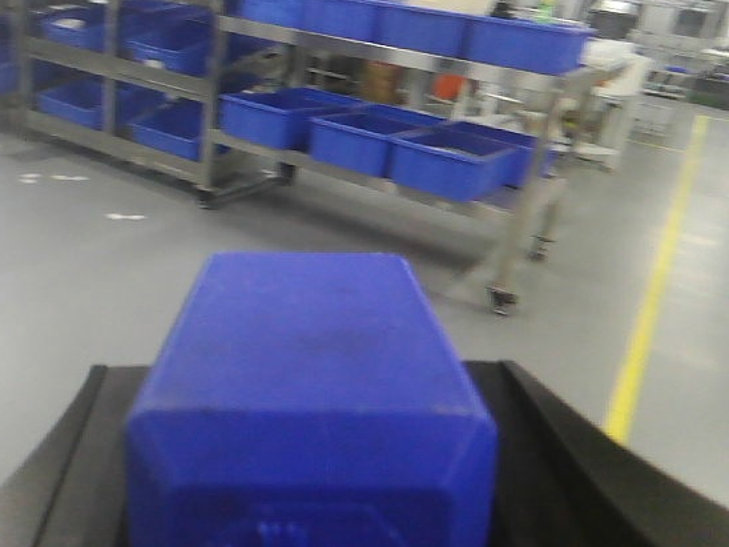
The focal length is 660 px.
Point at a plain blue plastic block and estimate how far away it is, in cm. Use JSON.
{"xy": [310, 429], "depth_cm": 7.3}
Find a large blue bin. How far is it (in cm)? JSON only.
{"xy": [272, 120], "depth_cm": 248.7}
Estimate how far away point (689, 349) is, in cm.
226.6
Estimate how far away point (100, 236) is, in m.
2.556
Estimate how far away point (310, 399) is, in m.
0.076
